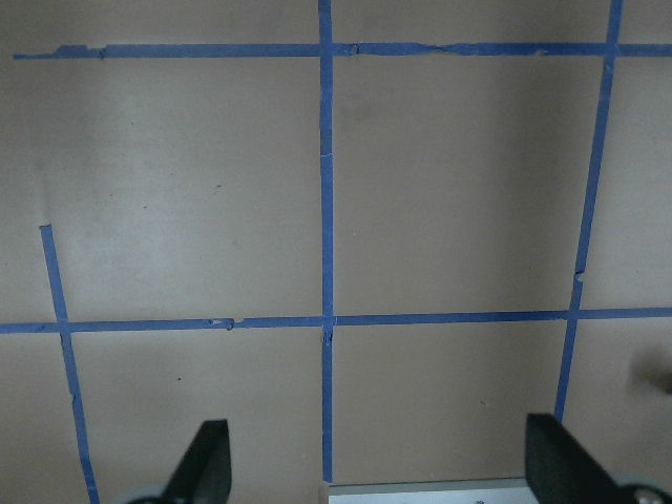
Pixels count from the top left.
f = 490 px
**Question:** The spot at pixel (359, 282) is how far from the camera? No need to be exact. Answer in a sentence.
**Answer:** The distance from the camera to the spot at pixel (359, 282) is 45 centimeters.

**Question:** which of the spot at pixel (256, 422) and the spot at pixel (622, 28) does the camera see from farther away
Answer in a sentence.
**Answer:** Of the two, the spot at pixel (256, 422) and the spot at pixel (622, 28), the farther is the spot at pixel (256, 422).

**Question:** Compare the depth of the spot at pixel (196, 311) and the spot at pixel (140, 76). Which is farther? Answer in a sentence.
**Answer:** Seen from the camera, of the spot at pixel (196, 311) and the spot at pixel (140, 76) the further one is the spot at pixel (196, 311).

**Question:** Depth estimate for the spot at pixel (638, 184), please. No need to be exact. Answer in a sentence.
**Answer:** From where the picture was taken, the spot at pixel (638, 184) is about 44 centimeters away.

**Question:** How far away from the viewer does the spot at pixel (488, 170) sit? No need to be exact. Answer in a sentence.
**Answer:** The spot at pixel (488, 170) lies at roughly 43 centimeters from the camera.

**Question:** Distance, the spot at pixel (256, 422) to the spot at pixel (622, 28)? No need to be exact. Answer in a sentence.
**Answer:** The direct distance between the spot at pixel (256, 422) and the spot at pixel (622, 28) works out to 49 centimeters.

